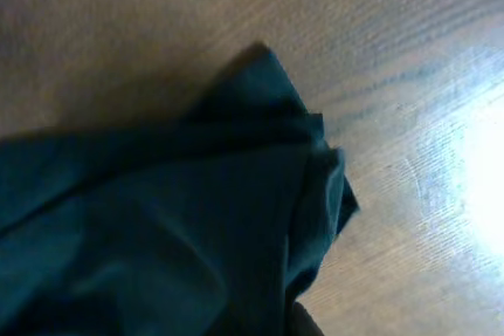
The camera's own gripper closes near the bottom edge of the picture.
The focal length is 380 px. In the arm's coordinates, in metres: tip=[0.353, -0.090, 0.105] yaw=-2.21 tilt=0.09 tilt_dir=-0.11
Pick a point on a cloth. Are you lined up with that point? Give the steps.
Cloth: at (128, 253)
Spot straight below the gripper: (274, 173)
Offset right in the image ≈ -0.080 m
Offset up in the image ≈ -0.045 m
Image right, in the arm's axes = (cos(yaw), sin(yaw)) = (cos(-2.21), sin(-2.21)) = (-0.597, -0.803)
Image up, in the arm's axes = (-sin(yaw), cos(yaw)) = (0.803, -0.597)
Move = offset right × image right + offset up × image up = -0.080 × (-0.597, -0.803) + (-0.045) × (0.803, -0.597) = (0.012, 0.091) m
Goal = tip + move = (0.353, -0.090) + (0.012, 0.091) = (0.365, 0.001) m
Length of the move = √(0.012² + 0.091²) = 0.092 m
Lined up (within 0.02 m)? 0.092 ≥ 0.02, so no
